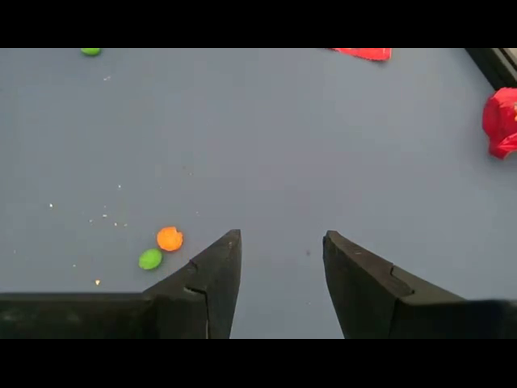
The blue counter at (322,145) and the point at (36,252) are 21.7 cm apart.
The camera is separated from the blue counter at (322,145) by 21.9 cm.
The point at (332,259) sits 9.4 cm from the camera.
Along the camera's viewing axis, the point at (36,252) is 16.5 cm out.
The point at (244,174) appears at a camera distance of 20.1 cm.
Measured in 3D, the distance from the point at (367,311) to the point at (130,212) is 16.3 cm.
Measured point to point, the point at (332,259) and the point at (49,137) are 21.8 cm apart.
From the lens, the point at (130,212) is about 18.1 cm away.
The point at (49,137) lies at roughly 19.3 cm from the camera.
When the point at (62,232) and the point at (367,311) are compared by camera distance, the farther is the point at (62,232).
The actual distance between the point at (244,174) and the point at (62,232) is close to 12.9 cm.
